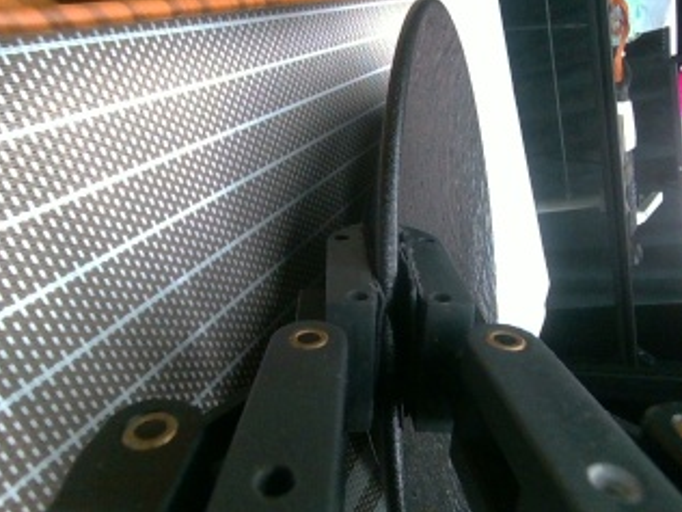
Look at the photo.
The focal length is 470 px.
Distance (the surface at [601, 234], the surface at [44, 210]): 1.792 metres
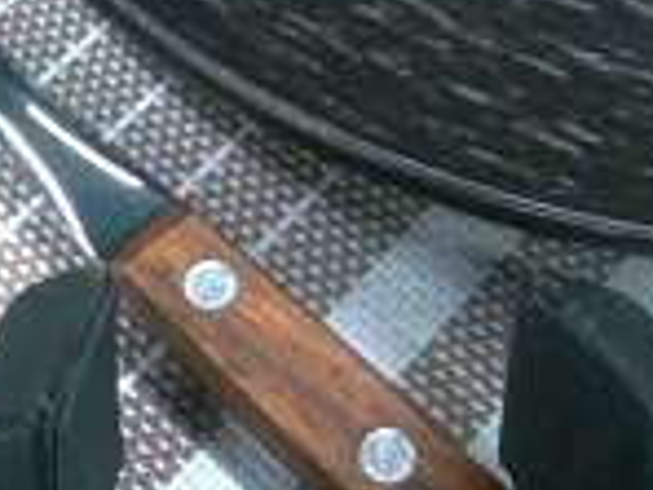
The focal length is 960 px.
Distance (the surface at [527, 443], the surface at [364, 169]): 0.033 metres
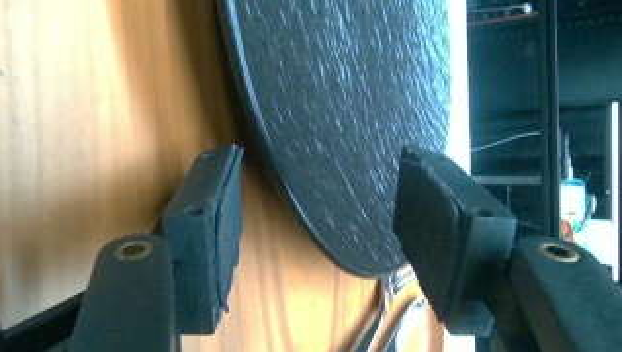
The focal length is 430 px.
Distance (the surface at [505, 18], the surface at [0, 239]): 1.952 metres
